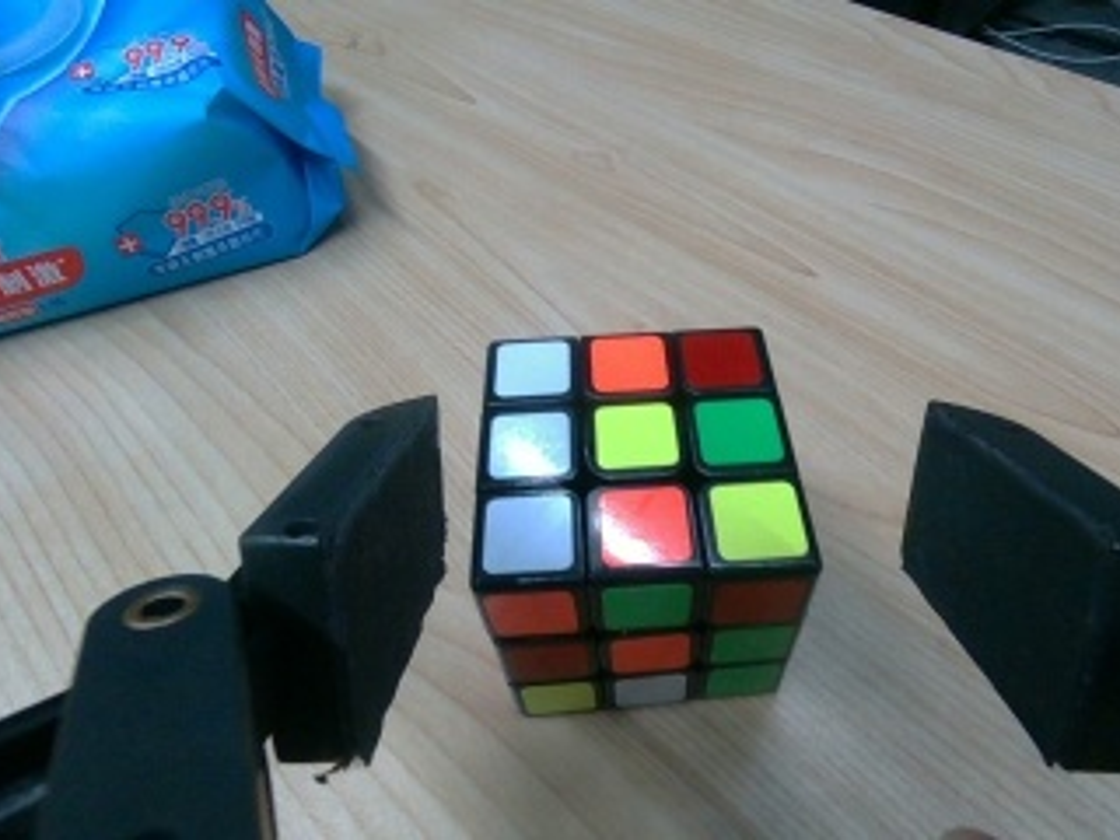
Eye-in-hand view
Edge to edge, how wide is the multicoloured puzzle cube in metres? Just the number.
0.054
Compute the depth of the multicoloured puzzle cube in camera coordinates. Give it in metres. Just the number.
0.126
